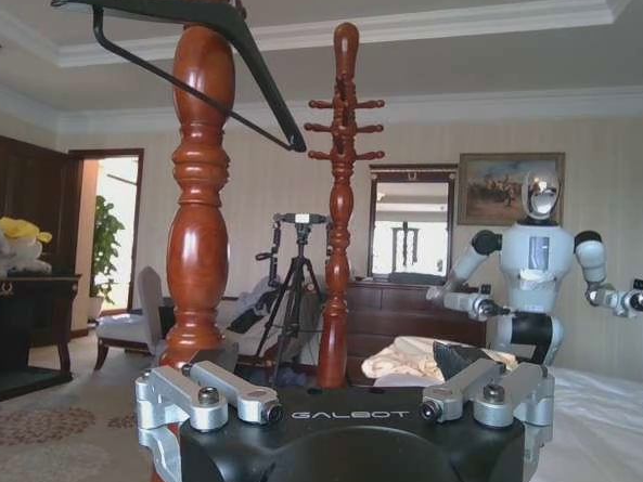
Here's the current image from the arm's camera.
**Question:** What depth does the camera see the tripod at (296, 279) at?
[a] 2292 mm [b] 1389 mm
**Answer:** a

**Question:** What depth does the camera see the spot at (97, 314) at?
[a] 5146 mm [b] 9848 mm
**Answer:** a

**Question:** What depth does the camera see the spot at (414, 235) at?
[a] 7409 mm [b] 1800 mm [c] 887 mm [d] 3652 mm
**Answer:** d

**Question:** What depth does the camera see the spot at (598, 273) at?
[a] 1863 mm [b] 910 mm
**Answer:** a

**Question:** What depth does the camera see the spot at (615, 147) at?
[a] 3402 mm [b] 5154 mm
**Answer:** a

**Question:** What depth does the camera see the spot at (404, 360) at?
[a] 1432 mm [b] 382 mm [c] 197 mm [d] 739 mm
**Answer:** a

